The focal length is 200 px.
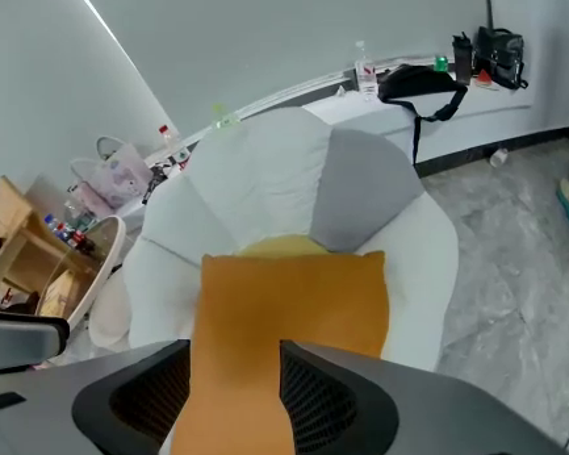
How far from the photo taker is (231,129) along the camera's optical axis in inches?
21.62

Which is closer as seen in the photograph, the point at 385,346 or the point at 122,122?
the point at 385,346

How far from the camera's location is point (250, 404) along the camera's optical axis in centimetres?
23.5

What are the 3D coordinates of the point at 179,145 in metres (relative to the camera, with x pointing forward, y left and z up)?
(0.614, 0.359, 0.302)

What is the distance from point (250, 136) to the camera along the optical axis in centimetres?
53.9

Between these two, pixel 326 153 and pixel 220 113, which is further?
pixel 220 113

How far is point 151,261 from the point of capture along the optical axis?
0.475 m

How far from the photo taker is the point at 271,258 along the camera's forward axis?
0.403 meters

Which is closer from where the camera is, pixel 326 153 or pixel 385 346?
pixel 385 346

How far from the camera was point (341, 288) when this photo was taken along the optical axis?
0.330 m

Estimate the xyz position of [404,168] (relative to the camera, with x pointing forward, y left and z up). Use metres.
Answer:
(0.434, -0.275, 0.132)

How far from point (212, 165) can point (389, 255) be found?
516mm

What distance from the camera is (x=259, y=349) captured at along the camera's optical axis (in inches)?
11.31

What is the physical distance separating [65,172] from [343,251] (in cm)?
140.2

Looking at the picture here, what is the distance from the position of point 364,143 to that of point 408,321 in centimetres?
39.0

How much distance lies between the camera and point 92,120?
0.596 m

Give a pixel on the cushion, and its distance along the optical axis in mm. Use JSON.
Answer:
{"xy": [280, 326], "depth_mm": 305}

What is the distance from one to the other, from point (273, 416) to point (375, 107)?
0.915m
